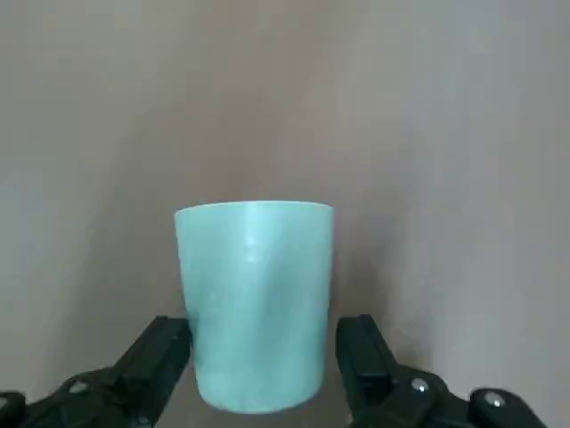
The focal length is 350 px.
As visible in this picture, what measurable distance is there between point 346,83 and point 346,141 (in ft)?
0.130

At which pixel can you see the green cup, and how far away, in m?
(253, 294), 0.133 m

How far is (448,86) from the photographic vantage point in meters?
0.203

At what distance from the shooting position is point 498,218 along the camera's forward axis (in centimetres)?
18.2

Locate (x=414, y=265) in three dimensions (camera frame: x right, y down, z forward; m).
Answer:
(0.068, 0.025, 0.184)

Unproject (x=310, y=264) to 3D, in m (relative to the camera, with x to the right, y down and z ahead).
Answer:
(0.009, 0.019, 0.142)

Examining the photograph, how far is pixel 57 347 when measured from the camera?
0.694 ft

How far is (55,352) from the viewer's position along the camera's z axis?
0.692ft

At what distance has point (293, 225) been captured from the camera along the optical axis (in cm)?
13.7

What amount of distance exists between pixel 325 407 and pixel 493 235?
12.5 centimetres

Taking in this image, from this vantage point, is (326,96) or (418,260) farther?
(326,96)

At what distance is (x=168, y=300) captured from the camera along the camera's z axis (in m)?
0.205

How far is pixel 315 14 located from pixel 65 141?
198 mm

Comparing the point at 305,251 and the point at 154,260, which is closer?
the point at 305,251

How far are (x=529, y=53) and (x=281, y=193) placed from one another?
6.51 inches

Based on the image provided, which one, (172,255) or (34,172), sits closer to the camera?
(172,255)

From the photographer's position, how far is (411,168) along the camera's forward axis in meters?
0.196

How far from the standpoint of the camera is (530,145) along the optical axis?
0.187m
